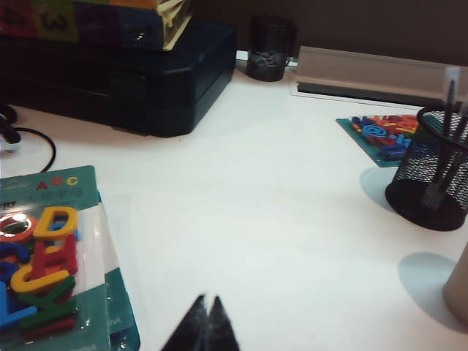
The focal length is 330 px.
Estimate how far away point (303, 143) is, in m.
0.456
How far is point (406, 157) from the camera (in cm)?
34.7
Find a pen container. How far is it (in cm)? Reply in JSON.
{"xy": [426, 191], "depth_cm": 33.0}
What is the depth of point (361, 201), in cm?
36.6
